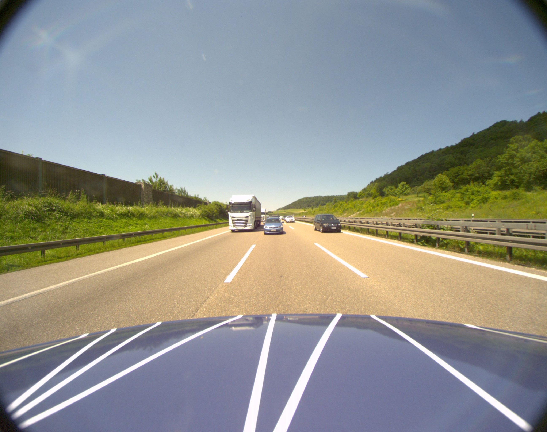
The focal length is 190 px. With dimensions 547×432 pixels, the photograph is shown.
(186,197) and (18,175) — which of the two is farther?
(186,197)

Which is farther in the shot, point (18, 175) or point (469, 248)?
point (18, 175)

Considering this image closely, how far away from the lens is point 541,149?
124 feet

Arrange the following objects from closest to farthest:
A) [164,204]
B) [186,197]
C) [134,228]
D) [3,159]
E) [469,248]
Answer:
[469,248], [3,159], [134,228], [164,204], [186,197]

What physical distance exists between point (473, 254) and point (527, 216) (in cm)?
2571

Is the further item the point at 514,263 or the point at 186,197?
the point at 186,197

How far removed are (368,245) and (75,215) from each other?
1857 centimetres

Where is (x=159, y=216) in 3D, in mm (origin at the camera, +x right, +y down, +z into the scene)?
(-13572, -223, 22630)

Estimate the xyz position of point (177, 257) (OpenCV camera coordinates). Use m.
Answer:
(-4.18, 1.70, 8.27)

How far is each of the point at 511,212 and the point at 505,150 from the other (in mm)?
36415

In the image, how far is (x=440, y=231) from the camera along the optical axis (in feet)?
28.6

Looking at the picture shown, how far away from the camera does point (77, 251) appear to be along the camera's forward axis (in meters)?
8.69

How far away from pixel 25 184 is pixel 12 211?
3.42 m

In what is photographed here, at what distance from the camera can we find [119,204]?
64.3ft

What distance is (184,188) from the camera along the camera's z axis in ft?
139

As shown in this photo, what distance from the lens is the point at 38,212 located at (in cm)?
1108

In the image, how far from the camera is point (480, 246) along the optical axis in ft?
21.5

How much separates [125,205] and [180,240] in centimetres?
1094

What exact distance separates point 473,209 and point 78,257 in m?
46.0

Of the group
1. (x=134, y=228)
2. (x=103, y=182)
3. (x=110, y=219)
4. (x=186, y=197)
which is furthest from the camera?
(x=186, y=197)

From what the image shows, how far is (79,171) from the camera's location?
15.6 meters

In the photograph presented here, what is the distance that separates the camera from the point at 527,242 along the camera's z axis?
6292mm

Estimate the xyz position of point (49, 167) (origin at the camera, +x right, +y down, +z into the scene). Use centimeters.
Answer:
(-1577, -357, 1347)
